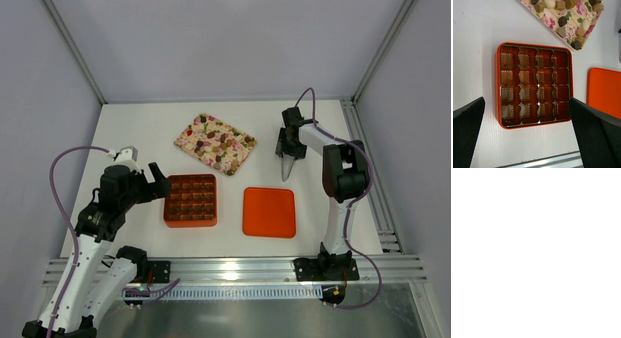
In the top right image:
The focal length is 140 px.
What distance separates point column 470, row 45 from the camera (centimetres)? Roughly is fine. About 30 centimetres
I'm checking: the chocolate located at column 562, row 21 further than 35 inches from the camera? No
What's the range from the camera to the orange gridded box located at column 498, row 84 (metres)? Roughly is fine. About 0.27 metres
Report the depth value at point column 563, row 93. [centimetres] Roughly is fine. About 36 centimetres
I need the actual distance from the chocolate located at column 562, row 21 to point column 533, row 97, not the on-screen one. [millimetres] About 226 millimetres
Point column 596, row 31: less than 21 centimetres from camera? No
